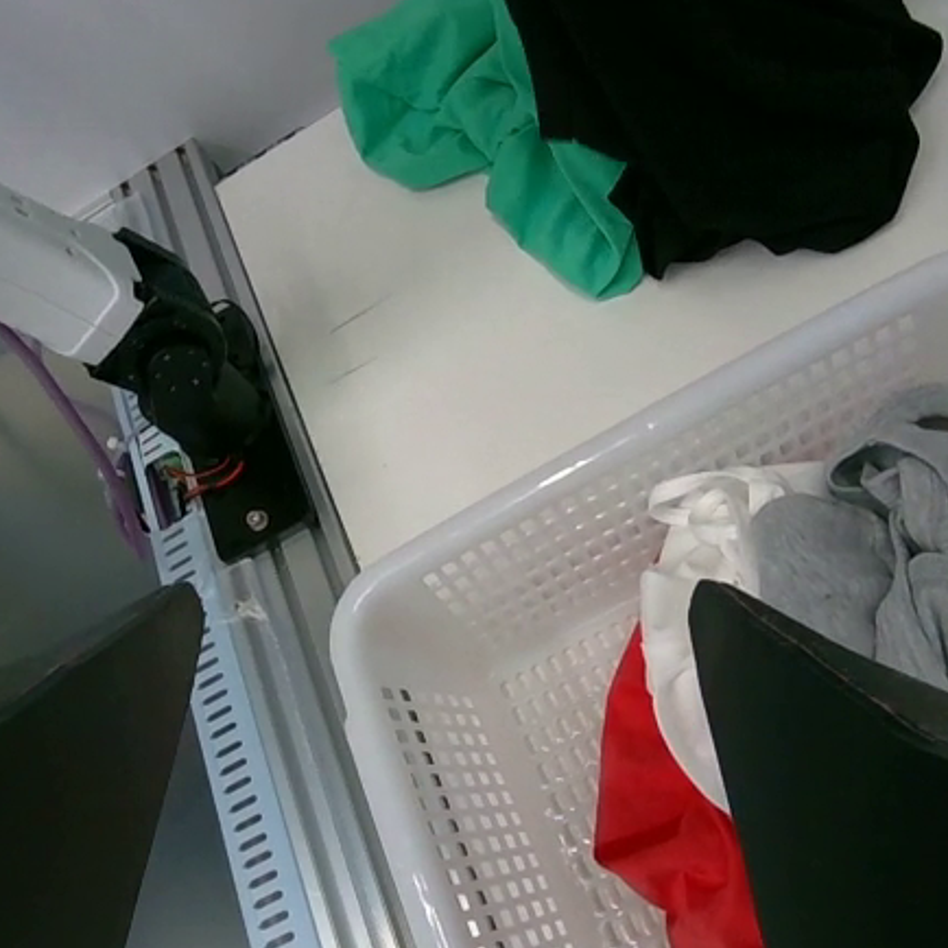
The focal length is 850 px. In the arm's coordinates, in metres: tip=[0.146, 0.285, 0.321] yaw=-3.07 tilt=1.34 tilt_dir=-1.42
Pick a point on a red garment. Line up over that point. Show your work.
Red garment: at (669, 842)
Spot straight below the gripper: (649, 793)
Gap right in the picture ≈ 0.008 m
Gap up in the picture ≈ -0.022 m
Picture right, in the arm's axes = (cos(yaw), sin(yaw)) = (cos(-3.07), sin(-3.07)) = (-0.997, -0.072)
Picture up, in the arm's axes = (-sin(yaw), cos(yaw)) = (0.072, -0.997)
Move = gap right · picture right + gap up · picture up = 0.008 · (-0.997, -0.072) + (-0.022) · (0.072, -0.997) = (-0.010, 0.021) m
New position = tip + move = (0.146, 0.285) + (-0.010, 0.021) = (0.136, 0.306) m
Distance to move = √((-0.010)² + 0.021²) = 0.023 m
Lined up to begin with (within 0.02 m)? 0.023 ≥ 0.02, so no
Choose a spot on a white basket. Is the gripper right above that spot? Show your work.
White basket: at (475, 641)
Spot straight below the gripper: (649, 793)
Gap right in the picture ≈ -0.081 m
Gap up in the picture ≈ 0.078 m
Picture right, in the arm's axes = (cos(yaw), sin(yaw)) = (cos(-3.07), sin(-3.07)) = (-0.997, -0.072)
Picture up, in the arm's axes = (-sin(yaw), cos(yaw)) = (0.072, -0.997)
Move = gap right · picture right + gap up · picture up = -0.081 · (-0.997, -0.072) + 0.078 · (0.072, -0.997) = (0.086, -0.072) m
New position = tip + move = (0.146, 0.285) + (0.086, -0.072) = (0.232, 0.213) m
Distance to move = √(0.086² + (-0.072)²) = 0.112 m
Lined up (within 0.02 m)? 0.112 ≥ 0.02, so no
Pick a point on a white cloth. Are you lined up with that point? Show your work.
White cloth: at (706, 510)
Spot straight below the gripper: (649, 793)
Gap right in the picture ≈ 0.043 m
Gap up in the picture ≈ 0.111 m
Picture right, in the arm's axes = (cos(yaw), sin(yaw)) = (cos(-3.07), sin(-3.07)) = (-0.997, -0.072)
Picture up, in the arm's axes = (-sin(yaw), cos(yaw)) = (0.072, -0.997)
Move = gap right · picture right + gap up · picture up = 0.043 · (-0.997, -0.072) + 0.111 · (0.072, -0.997) = (-0.035, -0.114) m
New position = tip + move = (0.146, 0.285) + (-0.035, -0.114) = (0.111, 0.171) m
Distance to move = √((-0.035)² + (-0.114)²) = 0.119 m
Lined up (within 0.02 m)? 0.119 ≥ 0.02, so no
